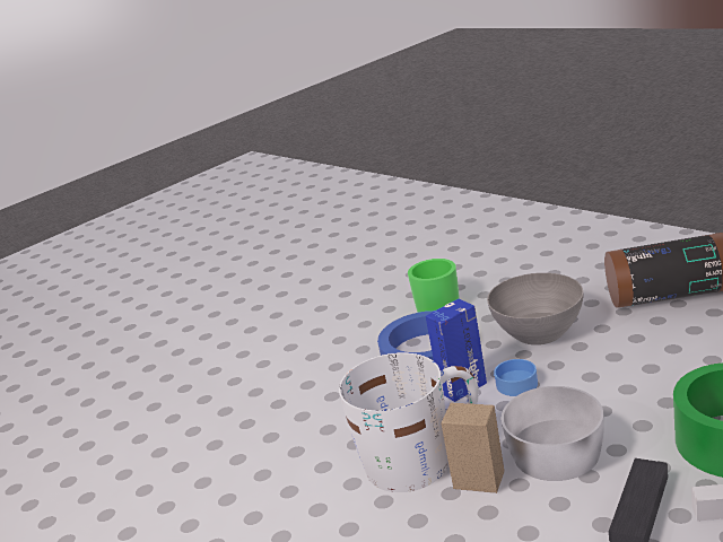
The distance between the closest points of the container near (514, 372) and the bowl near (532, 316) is 4 centimeters.
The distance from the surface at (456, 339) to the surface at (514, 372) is 8 centimeters.
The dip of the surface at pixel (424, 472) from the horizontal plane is 84 deg.
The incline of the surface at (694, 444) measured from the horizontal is 90 deg.
